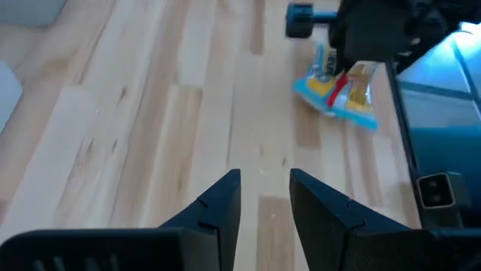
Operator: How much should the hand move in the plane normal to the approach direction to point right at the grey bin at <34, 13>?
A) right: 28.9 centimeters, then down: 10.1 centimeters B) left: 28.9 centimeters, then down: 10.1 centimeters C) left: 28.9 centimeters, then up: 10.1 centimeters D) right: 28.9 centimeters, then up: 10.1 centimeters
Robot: C
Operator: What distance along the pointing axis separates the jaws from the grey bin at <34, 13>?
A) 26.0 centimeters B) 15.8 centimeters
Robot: A
